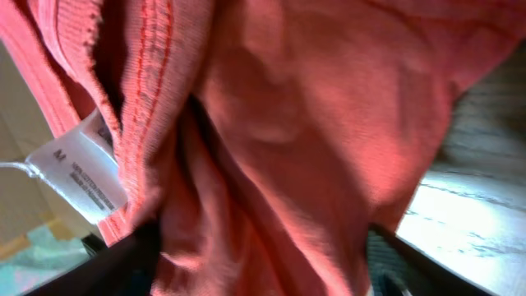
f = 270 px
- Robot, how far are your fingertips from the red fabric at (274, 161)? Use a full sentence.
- The distance separating the red fabric from the fingertips is 3.2 cm.
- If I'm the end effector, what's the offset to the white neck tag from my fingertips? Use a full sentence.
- The hand-frame displacement from the fingertips to the white neck tag is 5.9 cm to the left, 3.1 cm up and 0.2 cm forward.
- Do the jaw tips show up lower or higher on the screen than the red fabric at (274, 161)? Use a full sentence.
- In the image, the jaw tips appear lower than the red fabric at (274, 161).
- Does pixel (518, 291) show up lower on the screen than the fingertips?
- Yes.
